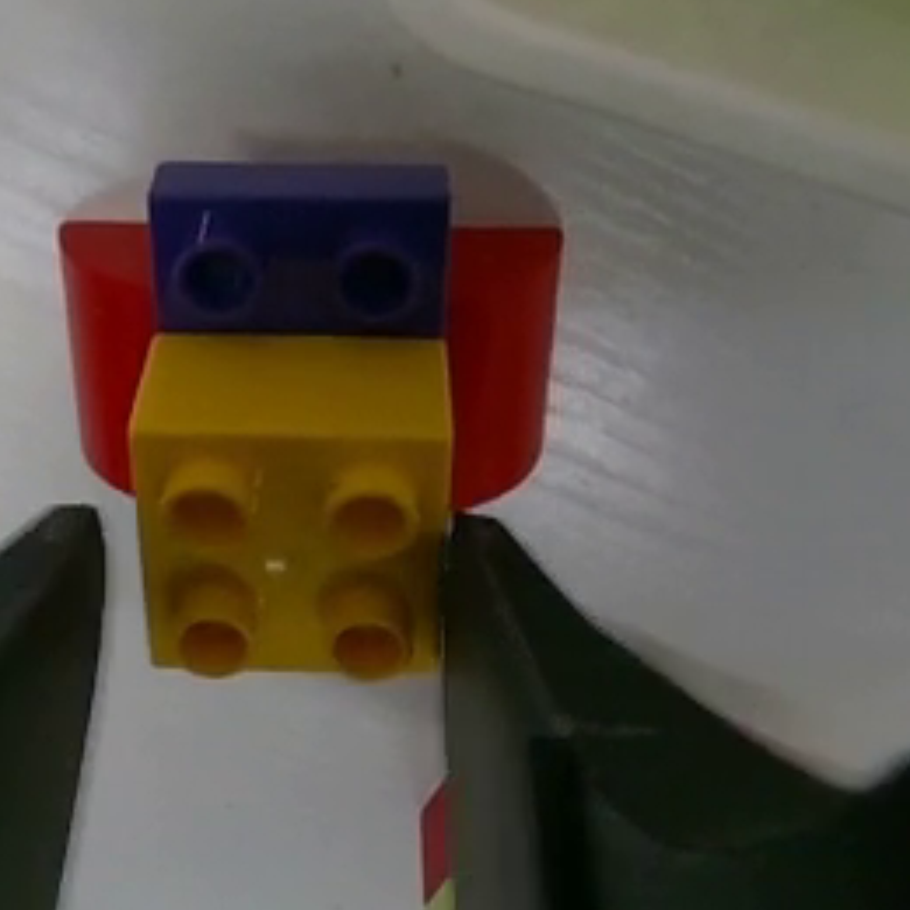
Prompt: If something struck the yellow lego at x=292, y=456 on its left as seen in the photo, would the yellow lego at x=292, y=456 move toward the middle or the edge of the frame?
Response: The middle.

Prompt: If the robot shifts sideways to the camera's right, does it go toward or away from the purple brick at x=271, y=246?
Response: Away from.

Prompt: For someone standing behind the camera and looking the same way, is the yellow lego at x=292, y=456 to their right or left?
Response: Left.

